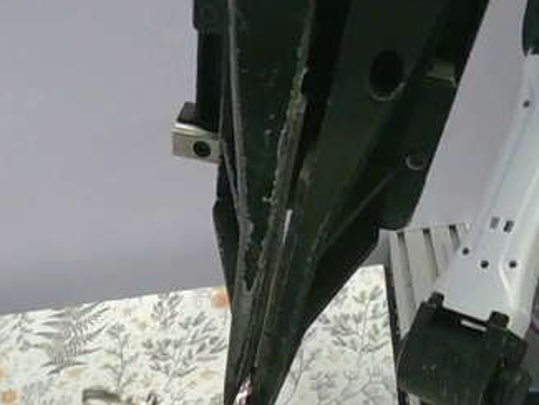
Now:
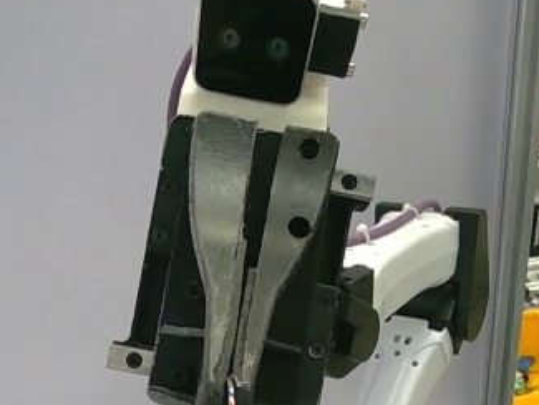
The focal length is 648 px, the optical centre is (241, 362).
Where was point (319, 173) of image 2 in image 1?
moved
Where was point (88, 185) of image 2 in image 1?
out of view
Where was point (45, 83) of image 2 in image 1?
out of view
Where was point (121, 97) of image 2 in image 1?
out of view
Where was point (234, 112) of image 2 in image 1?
out of view
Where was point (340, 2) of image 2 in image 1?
out of view
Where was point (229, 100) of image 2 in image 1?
out of view
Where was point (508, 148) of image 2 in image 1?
out of view
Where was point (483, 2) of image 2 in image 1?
out of view
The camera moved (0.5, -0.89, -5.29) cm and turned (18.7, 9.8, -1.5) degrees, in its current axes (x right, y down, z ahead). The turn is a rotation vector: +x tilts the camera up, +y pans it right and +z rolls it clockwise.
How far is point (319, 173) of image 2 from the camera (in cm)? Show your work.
Same point in image 1: it moved, so can't triangulate
Depth by eye ≈ 21.1 cm
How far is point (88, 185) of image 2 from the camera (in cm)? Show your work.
Same point in image 1: out of view, so can't triangulate
Depth by eye ≈ 69.6 cm
